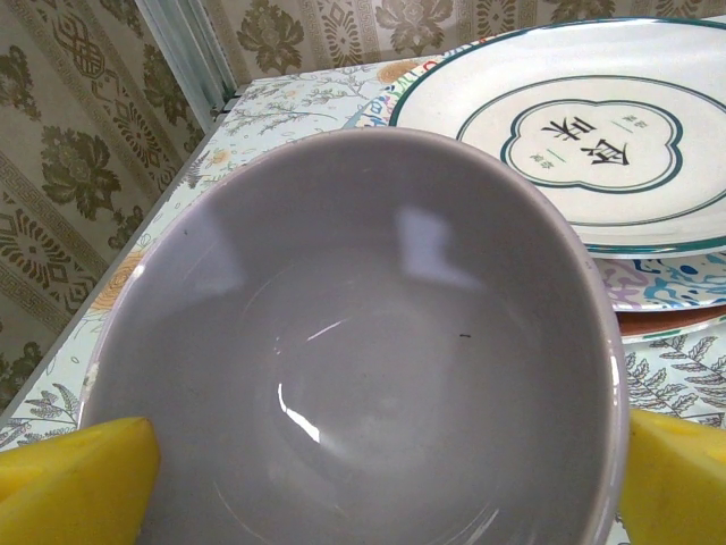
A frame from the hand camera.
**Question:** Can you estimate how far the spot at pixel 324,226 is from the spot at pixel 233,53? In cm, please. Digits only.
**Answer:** 41.0

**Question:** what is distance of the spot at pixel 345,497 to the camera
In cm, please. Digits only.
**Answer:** 11.3

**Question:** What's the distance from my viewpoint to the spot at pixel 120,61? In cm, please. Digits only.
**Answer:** 37.0

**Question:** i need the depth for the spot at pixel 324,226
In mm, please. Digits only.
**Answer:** 123

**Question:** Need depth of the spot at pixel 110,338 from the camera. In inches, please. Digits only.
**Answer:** 4.0

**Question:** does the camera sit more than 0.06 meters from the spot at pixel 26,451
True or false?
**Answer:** True

